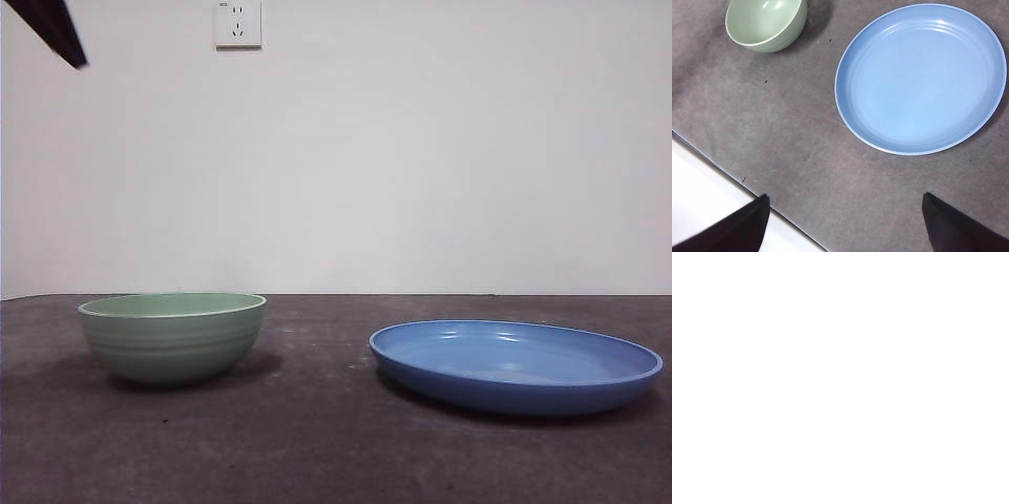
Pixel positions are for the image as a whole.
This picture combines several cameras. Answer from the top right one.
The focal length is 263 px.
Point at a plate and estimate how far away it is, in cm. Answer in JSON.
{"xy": [920, 79], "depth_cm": 33.5}
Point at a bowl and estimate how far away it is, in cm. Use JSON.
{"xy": [767, 24], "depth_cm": 45.7}
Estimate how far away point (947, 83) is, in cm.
32.2
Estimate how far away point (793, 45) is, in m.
0.428
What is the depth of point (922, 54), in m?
0.342
